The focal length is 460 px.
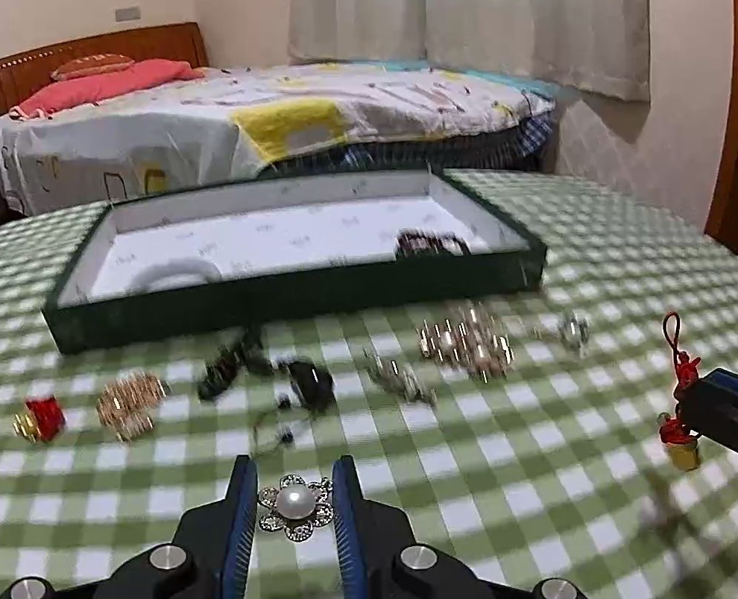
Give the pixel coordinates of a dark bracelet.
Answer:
(426, 244)

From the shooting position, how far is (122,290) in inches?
11.93

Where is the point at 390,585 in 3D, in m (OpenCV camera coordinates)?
(0.005, 0.047, 0.066)

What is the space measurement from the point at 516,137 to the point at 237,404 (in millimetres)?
1460

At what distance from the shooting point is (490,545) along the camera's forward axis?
0.492ft

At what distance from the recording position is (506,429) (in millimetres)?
203

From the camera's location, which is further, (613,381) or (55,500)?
(613,381)

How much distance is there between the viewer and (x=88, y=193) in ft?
3.097

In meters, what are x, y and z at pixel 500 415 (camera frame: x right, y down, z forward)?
(0.065, 0.054, 0.211)

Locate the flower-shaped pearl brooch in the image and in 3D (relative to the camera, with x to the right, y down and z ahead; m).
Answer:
(296, 506), at (-0.019, 0.057, 0.117)

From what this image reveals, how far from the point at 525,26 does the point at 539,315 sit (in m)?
1.625

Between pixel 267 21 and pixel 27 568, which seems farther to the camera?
pixel 267 21

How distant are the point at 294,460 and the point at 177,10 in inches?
124.79

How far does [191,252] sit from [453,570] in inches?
13.44

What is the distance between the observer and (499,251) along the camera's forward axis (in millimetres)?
293

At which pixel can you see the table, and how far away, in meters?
(629, 594), 0.127 meters

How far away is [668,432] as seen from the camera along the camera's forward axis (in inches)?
5.51

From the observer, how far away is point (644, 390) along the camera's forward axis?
9.08 inches

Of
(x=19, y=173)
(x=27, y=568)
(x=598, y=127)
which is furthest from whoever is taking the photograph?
(x=598, y=127)

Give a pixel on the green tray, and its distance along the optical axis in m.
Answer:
[296,308], 0.270 m

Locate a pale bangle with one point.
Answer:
(177, 274)

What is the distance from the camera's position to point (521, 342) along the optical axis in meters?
0.264
